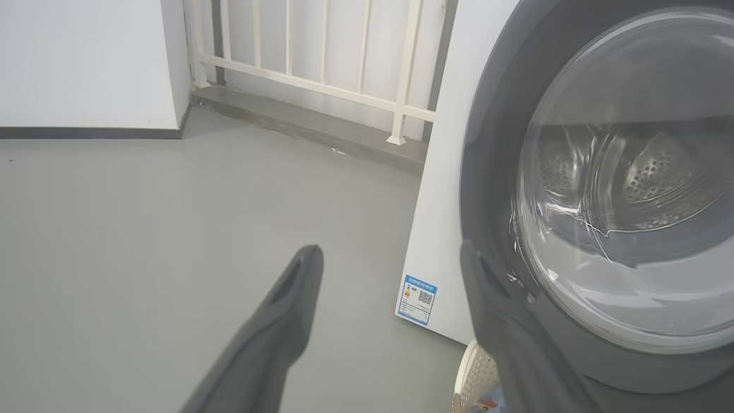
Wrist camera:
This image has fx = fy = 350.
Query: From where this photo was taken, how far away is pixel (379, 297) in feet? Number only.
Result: 2.6
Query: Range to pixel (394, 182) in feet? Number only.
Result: 4.1
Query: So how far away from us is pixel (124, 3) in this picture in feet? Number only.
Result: 3.7
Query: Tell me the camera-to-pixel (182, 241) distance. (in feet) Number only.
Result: 2.9
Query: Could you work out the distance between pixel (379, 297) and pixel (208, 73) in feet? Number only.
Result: 4.7
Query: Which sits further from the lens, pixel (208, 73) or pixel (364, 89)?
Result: pixel (208, 73)
